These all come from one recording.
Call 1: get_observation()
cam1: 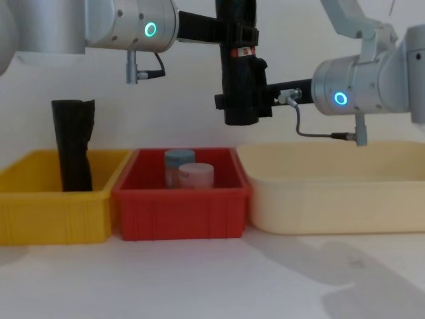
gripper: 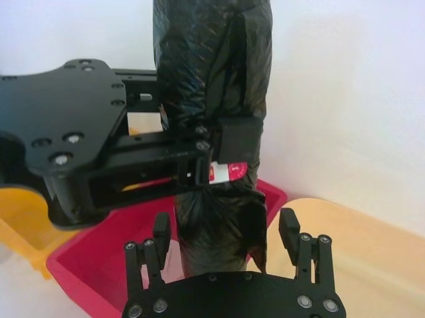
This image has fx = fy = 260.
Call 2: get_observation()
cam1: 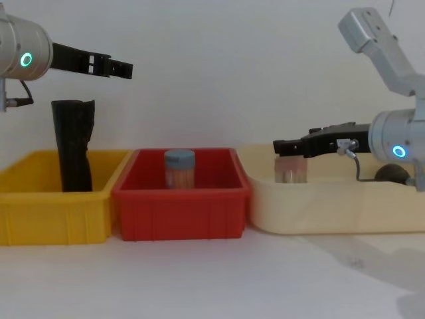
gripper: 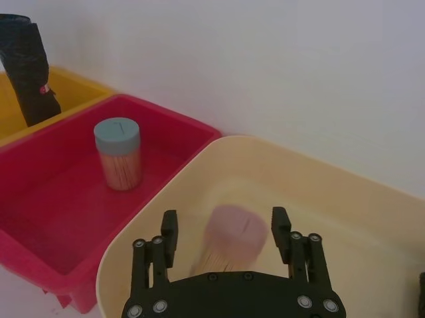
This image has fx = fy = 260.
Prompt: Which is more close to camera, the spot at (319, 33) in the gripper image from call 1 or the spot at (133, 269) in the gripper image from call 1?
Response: the spot at (133, 269) in the gripper image from call 1

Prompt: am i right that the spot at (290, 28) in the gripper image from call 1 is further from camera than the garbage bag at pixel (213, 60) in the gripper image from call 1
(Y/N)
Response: Y

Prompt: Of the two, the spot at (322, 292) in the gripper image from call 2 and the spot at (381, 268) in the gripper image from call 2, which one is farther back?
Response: the spot at (381, 268) in the gripper image from call 2

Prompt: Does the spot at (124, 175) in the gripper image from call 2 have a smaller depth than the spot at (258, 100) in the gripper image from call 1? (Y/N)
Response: N

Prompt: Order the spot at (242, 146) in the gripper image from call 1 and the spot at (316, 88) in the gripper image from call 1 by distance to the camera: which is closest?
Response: the spot at (242, 146) in the gripper image from call 1

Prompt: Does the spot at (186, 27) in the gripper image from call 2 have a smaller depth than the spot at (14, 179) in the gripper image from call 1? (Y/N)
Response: N

